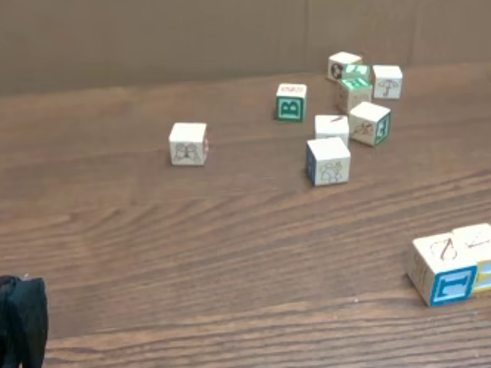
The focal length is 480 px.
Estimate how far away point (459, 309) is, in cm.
30.4
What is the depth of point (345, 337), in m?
0.286
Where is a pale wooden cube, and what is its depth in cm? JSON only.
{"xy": [439, 265], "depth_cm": 29.6}
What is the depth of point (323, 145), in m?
0.419
